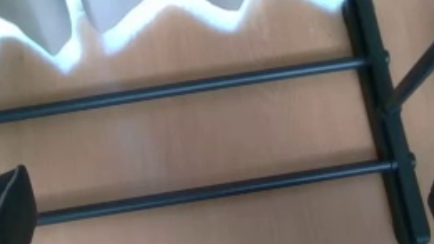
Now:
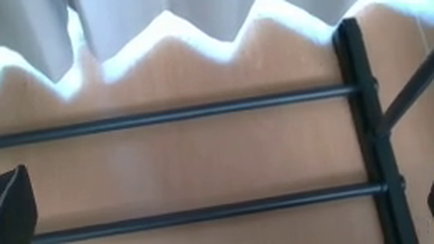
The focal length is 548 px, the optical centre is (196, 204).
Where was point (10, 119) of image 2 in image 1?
[8, 93]
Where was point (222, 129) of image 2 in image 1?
[226, 104]
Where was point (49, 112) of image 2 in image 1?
[47, 86]
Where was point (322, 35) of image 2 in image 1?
[332, 3]
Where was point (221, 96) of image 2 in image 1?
[225, 68]
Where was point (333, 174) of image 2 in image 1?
[341, 151]
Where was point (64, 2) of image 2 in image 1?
out of view
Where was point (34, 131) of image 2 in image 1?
[32, 106]
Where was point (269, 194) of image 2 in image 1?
[274, 172]
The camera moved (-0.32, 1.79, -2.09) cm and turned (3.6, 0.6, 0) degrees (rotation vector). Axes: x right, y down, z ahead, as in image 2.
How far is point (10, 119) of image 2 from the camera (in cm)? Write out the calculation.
In image 1: (8, 93)
Lens distortion: small
With the camera's turn undone = (8, 93) rotated by (-3.6, -0.6, 0) degrees = (4, 128)
Shift in y = 128 − 119 = 9 px, too small to triangulate
Estimated depth ≈ 86.2 cm
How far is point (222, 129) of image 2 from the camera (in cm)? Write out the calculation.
In image 1: (226, 104)
Lens distortion: small
With the camera's turn undone = (226, 104) rotated by (-3.6, -0.6, 0) degrees = (220, 139)
Shift in y = 139 − 129 = 10 px
Pixels from centre = 139 − 204 = -65 px
Depth = (focal length × move down − pixels from centre × move ahead) ÷ shift = (548 × 1.79 − (-65) × (-2.09)) ÷ 10 = (980.92 − 135.85) ÷ 10 = 845.07 ÷ 10 = 84.5 cm
